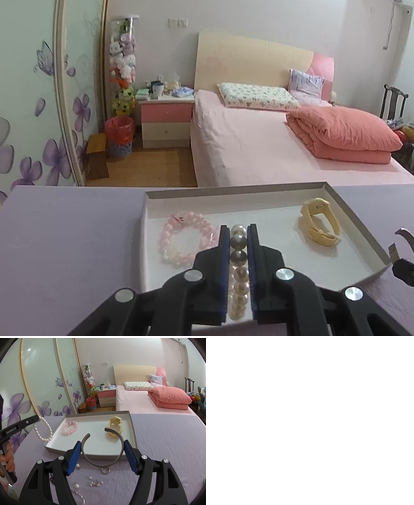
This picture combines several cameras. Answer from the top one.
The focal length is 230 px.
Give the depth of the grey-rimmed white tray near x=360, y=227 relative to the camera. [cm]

28.8 cm.

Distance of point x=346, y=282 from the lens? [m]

0.231 m.

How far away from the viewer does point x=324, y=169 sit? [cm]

107.7 cm.

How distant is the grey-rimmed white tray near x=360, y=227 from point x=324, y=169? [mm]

879 mm.

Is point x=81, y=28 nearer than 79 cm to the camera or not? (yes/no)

No.

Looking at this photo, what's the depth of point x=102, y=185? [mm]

1514 mm.

